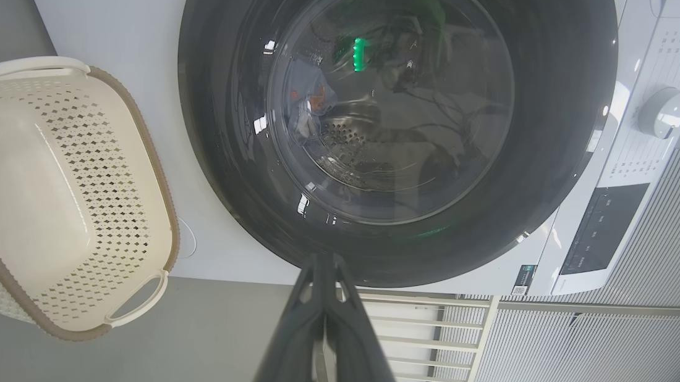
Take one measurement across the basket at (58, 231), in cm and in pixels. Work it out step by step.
True size ~ 28.1 cm
Endpoints: (58, 57), (58, 337)
Size in the image = 337 - 57 = 280 px
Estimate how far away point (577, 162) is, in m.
0.303
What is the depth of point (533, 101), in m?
0.304
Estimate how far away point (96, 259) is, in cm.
43.8
